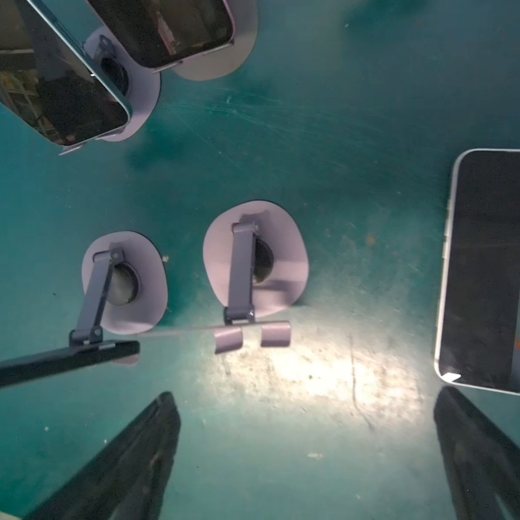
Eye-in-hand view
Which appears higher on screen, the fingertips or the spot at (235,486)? The fingertips
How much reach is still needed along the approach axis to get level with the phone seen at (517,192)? 11.6 centimetres
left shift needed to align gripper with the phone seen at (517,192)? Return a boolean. False
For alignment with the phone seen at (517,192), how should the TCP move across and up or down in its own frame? Right 14.0 centimetres, then up 3.0 centimetres
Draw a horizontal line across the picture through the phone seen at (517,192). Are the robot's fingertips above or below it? Below
